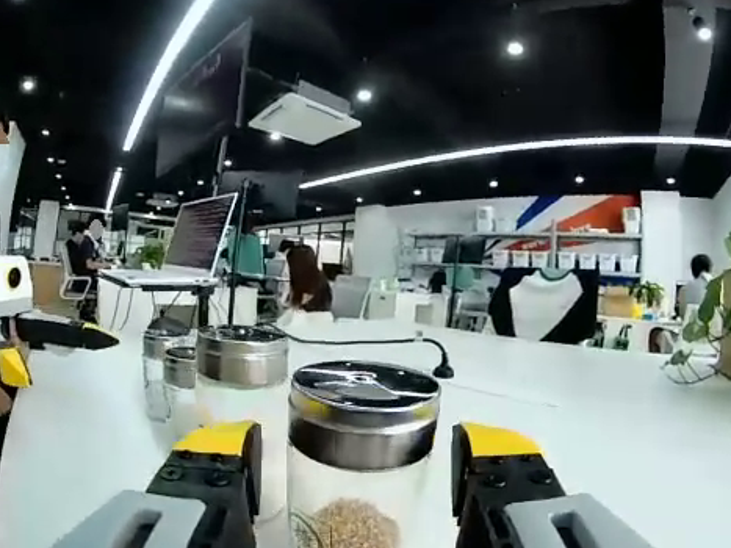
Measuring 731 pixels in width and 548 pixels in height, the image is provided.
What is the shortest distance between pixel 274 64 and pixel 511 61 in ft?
7.477

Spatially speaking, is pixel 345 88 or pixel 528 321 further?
pixel 345 88

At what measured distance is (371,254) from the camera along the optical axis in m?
5.951

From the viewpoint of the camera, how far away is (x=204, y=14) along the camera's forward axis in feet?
4.788

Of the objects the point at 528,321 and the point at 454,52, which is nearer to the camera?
the point at 528,321

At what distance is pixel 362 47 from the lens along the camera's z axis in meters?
2.515

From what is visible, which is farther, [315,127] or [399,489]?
[315,127]

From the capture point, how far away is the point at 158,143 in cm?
99.7

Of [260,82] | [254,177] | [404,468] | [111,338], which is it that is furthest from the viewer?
[260,82]

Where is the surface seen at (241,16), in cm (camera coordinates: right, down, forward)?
(-101.8, -217.3, 200.4)

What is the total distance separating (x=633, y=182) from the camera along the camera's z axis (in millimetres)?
3618

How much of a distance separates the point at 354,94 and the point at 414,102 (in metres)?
0.680

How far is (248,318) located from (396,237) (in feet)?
13.536

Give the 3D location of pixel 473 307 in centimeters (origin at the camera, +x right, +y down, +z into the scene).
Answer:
(150.6, 46.6, 442.8)

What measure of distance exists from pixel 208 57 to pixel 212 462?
1.095 meters

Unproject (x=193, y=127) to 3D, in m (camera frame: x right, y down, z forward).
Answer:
(-0.504, -0.434, 0.810)

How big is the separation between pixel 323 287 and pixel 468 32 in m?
2.431

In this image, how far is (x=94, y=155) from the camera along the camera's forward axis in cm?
403.7

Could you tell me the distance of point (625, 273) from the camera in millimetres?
3413

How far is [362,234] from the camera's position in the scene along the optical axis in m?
6.024

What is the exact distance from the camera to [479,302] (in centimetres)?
443.1

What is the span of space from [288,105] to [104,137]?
3.361 m

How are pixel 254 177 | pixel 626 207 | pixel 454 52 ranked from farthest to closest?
pixel 626 207
pixel 454 52
pixel 254 177
